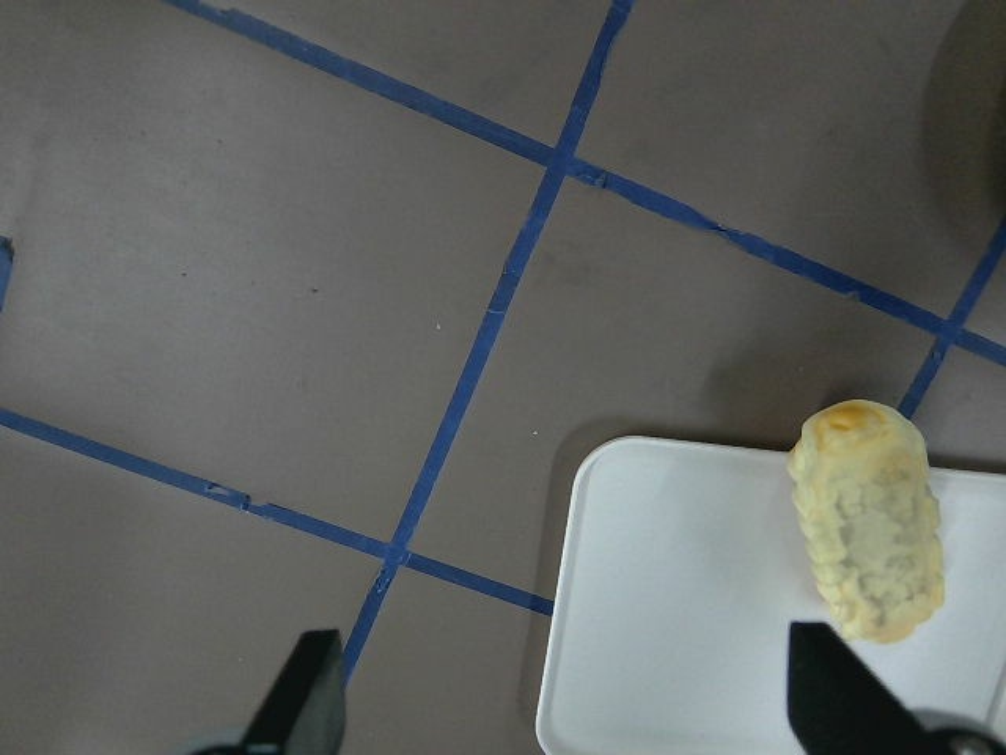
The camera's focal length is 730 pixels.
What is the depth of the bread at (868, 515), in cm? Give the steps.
True size ≈ 13.2 cm
Edges: (843, 403), (897, 639)
Size in the image = sqrt((897 - 843)^2 + (639 - 403)^2) = 242 px
Distance = focal length * true size / size in the image = 730 * 13.2 / 242 = 39.8 cm
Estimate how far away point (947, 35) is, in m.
0.36
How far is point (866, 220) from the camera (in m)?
0.39
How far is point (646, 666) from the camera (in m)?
0.44
